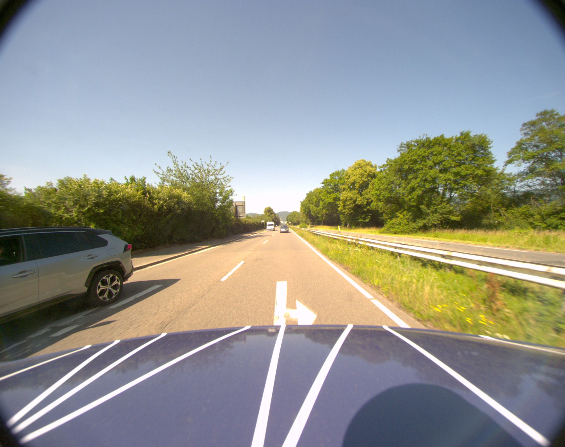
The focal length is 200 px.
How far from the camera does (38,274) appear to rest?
312 cm

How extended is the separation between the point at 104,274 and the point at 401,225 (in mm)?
31079

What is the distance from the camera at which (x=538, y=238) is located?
65.9ft

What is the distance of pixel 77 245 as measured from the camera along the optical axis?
4.56 metres

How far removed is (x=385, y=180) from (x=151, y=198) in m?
31.9

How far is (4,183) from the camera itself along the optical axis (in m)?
7.43

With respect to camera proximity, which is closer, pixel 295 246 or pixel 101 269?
pixel 101 269

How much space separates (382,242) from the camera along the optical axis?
2559cm

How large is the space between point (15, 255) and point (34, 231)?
255 inches

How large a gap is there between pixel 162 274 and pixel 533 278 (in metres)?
13.9

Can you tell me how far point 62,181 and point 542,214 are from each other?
39.4 meters

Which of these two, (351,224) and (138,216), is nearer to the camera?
(138,216)

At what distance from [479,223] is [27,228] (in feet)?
135

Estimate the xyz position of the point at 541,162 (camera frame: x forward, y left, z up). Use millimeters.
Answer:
(20080, -26129, 6338)

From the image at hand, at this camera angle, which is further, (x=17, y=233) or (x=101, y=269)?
(x=17, y=233)

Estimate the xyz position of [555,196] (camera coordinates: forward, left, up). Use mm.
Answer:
(21225, -29085, 3071)

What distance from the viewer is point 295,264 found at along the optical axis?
1026 centimetres

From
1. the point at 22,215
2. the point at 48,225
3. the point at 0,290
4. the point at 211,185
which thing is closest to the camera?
the point at 0,290

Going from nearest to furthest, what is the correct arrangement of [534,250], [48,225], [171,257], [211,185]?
[48,225], [171,257], [534,250], [211,185]

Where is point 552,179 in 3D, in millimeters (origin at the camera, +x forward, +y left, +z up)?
(20187, -27337, 4713)

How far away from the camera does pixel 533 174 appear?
21.1m

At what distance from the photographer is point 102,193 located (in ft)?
30.0

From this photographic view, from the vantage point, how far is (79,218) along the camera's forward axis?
8.84 meters
